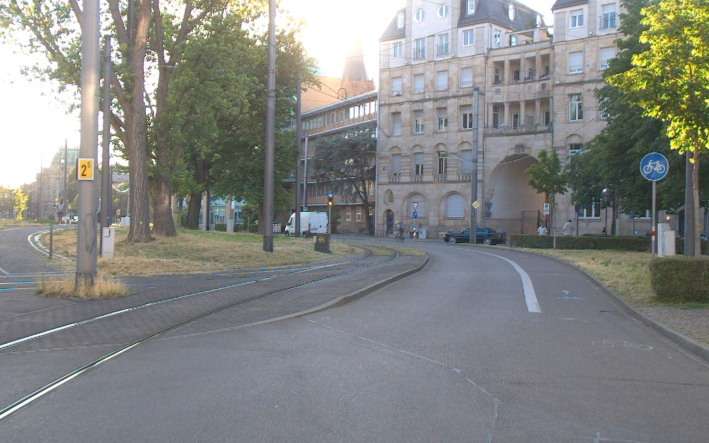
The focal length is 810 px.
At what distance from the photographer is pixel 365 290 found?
60.8 feet

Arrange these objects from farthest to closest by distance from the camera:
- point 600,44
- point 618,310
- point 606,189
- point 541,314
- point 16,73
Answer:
1. point 600,44
2. point 606,189
3. point 16,73
4. point 618,310
5. point 541,314

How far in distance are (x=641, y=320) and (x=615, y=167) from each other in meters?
30.2

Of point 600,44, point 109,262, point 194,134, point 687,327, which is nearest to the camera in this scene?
point 687,327

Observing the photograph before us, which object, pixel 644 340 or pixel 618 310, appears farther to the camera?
pixel 618 310

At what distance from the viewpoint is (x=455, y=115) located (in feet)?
262

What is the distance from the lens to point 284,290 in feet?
61.9

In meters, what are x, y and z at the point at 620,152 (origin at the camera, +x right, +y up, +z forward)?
(13.89, 3.43, 42.47)

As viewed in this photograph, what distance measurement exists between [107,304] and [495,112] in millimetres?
67948

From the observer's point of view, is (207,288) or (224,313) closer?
(224,313)

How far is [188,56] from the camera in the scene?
3511 cm

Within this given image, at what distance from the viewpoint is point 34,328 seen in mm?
11467

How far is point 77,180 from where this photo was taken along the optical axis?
1541cm

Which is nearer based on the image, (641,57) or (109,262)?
(641,57)

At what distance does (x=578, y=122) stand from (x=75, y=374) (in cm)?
6755

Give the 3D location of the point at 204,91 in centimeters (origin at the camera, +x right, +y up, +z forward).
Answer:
(-637, 528, 3408)

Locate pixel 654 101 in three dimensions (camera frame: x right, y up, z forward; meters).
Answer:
(6.93, 2.66, 18.81)

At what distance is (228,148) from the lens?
57320mm

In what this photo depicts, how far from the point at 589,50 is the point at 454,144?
15.8m

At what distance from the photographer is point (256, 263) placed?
88.8 feet

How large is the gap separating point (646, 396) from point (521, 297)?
1103 cm

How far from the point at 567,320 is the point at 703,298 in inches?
150

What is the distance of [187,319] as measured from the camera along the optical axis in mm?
13013
